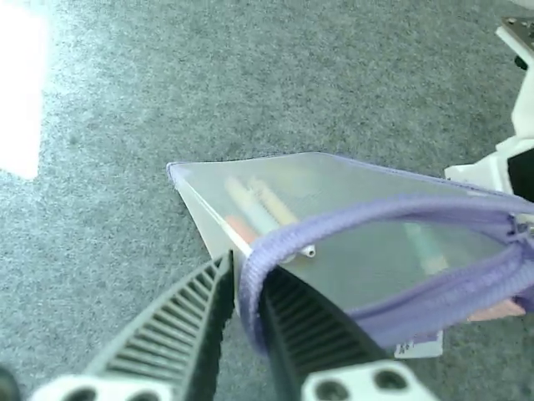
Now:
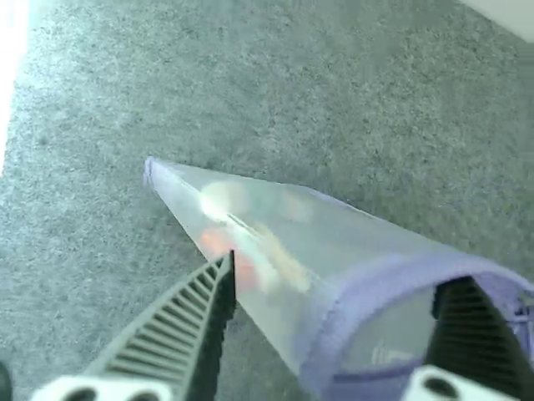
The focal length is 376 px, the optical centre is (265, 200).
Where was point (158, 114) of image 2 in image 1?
[177, 108]
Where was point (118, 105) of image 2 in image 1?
[139, 103]
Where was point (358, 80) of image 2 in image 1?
[365, 59]
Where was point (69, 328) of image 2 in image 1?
[109, 313]
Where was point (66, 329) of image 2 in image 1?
[106, 314]
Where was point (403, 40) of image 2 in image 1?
[403, 18]
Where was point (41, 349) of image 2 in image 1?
[83, 335]
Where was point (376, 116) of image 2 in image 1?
[388, 91]
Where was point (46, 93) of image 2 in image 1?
[72, 98]
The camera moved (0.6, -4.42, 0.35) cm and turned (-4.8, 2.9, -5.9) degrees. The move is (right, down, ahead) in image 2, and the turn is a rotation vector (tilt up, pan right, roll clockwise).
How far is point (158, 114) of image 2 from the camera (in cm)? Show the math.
Same point in image 1: (177, 108)
Lens distortion: small
With the camera's turn undone = (177, 108) rotated by (4.8, -2.9, 5.9) degrees = (166, 62)
Shift in y = 62 - 114 = -52 px
Pixels from centre = 62 - 200 = -138 px
Depth = (focal length * move down - pixels from centre * move ahead) / shift = (376 * (-4.42) - (-138) * 0.35) / (-52) = (-1661.92 - (-48.3)) / (-52) = -1613.62 / (-52) = 31.0 cm
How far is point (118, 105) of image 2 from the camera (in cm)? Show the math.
Same point in image 1: (139, 103)
Lens distortion: small
With the camera's turn undone = (139, 103) rotated by (4.8, -2.9, 5.9) degrees = (127, 52)
Shift in y = 52 - 105 = -53 px
Pixels from centre = 52 - 200 = -148 px
Depth = (focal length * move down - pixels from centre * move ahead) / shift = (376 * (-4.42) - (-148) * 0.35) / (-53) = (-1661.92 - (-51.8)) / (-53) = -1610.12 / (-53) = 30.4 cm
